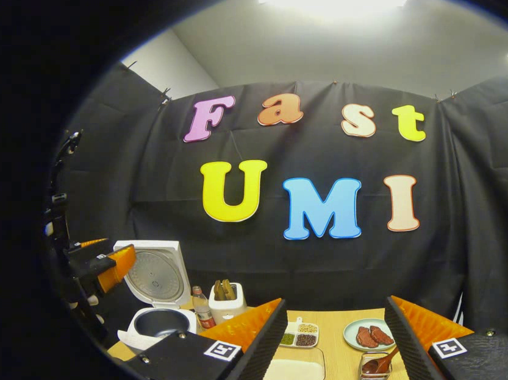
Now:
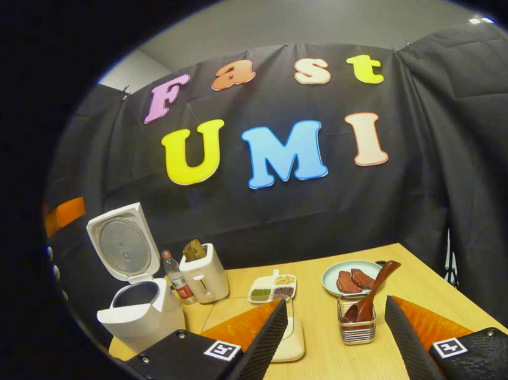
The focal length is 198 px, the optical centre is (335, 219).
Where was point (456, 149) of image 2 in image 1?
[483, 219]
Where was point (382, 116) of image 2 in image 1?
[419, 180]
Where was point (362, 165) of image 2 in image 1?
[394, 231]
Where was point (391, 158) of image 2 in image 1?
[422, 225]
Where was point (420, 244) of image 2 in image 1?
[433, 304]
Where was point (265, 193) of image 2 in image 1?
[298, 244]
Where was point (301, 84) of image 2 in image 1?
[346, 135]
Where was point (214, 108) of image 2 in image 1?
[259, 146]
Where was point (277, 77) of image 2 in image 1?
[323, 122]
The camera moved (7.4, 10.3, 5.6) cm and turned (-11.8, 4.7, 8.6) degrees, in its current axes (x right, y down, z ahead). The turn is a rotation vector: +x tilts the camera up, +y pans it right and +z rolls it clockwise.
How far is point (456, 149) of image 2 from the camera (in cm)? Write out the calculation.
In image 1: (483, 219)
Lens distortion: too large to triangulate
Depth ≈ 73.9 cm
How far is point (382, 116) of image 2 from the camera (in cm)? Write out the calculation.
In image 1: (419, 180)
Lens distortion: too large to triangulate
Depth ≈ 83.4 cm
